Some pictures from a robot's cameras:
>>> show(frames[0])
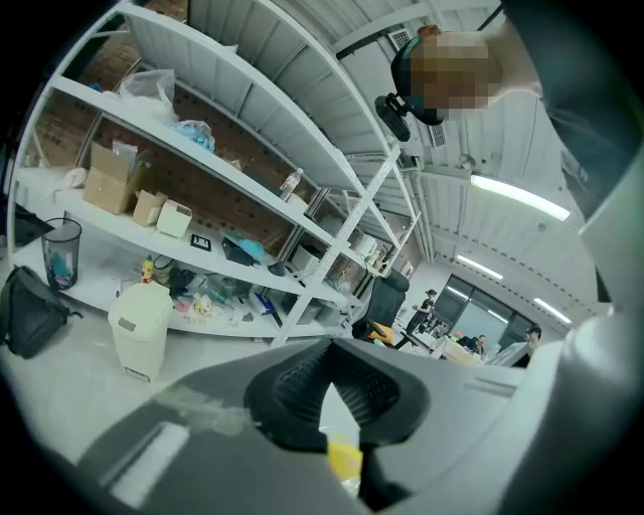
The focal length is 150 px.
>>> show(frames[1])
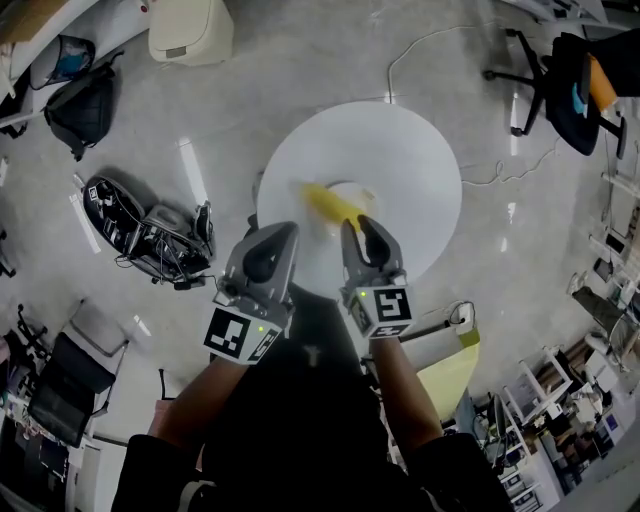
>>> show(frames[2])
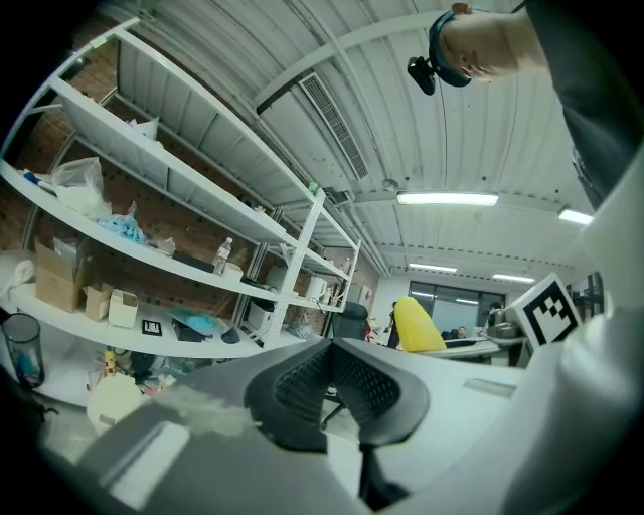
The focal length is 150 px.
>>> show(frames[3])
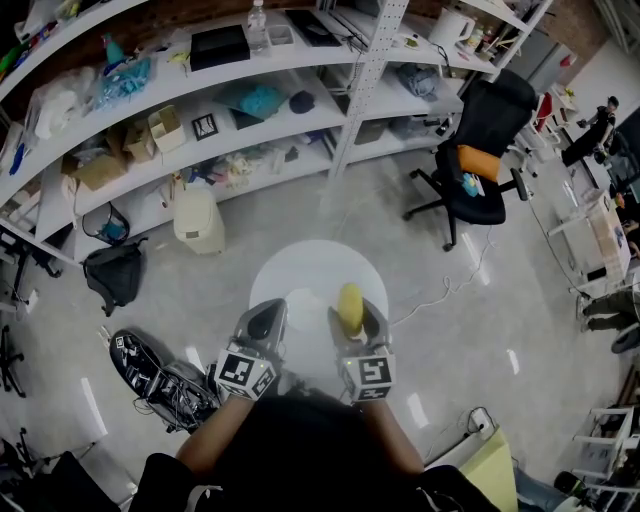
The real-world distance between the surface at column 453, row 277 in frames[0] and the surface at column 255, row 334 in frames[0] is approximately 547 centimetres.
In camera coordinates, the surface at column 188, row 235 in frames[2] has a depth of 96 centimetres.
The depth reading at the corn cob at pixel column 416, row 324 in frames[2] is 16 centimetres.
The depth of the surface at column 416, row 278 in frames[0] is 452 centimetres.
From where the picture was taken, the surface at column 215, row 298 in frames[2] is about 118 centimetres away.
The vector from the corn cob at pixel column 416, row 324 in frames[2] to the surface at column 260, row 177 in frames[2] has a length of 139 centimetres.
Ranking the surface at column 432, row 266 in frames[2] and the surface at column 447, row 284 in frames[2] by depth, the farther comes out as the surface at column 447, row 284 in frames[2].
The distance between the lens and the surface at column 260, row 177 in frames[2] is 110 centimetres.
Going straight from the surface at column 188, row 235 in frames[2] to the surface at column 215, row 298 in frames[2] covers 60 centimetres.
